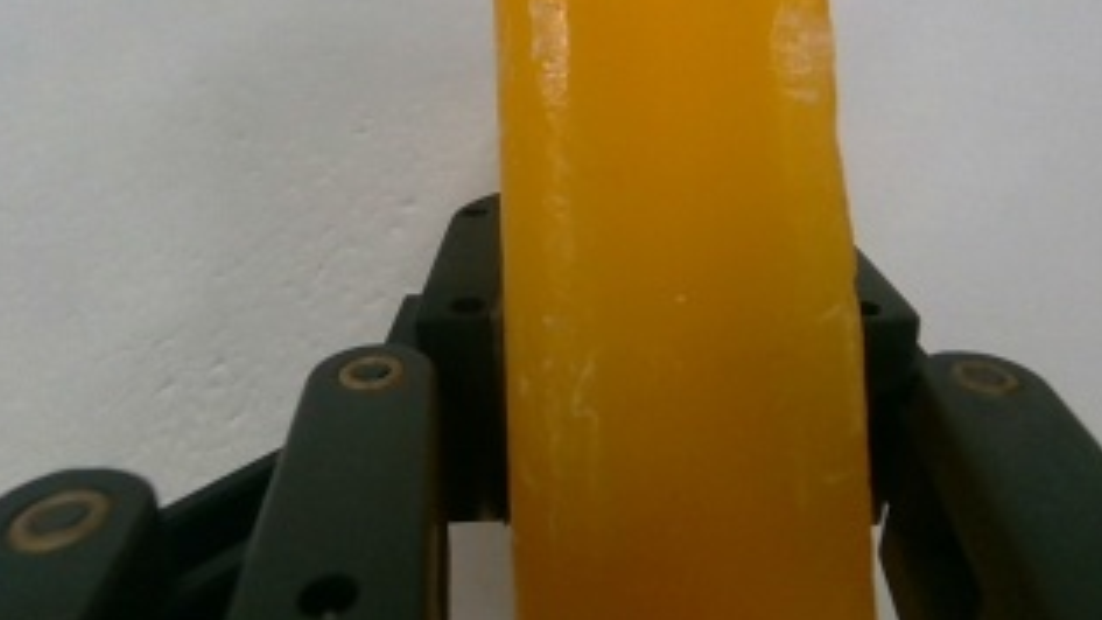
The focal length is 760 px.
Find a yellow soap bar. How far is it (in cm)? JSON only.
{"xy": [683, 341], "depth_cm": 7.2}
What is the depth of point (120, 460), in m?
0.123
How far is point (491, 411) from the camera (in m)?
0.085
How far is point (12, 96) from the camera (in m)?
0.131
